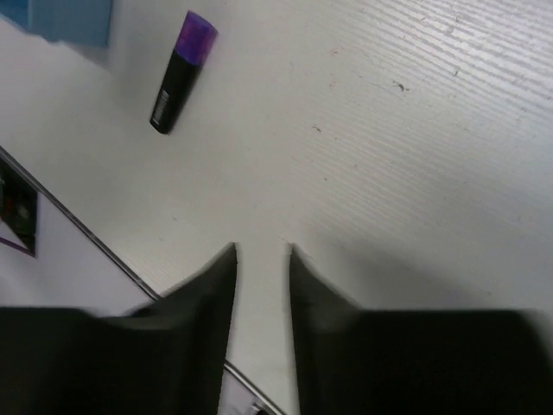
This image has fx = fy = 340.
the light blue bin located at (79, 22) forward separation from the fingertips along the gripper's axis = 249 mm
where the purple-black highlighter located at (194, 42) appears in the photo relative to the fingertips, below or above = above
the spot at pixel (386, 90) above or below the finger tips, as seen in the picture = above
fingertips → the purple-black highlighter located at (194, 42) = 201 mm
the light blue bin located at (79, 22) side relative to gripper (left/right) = left
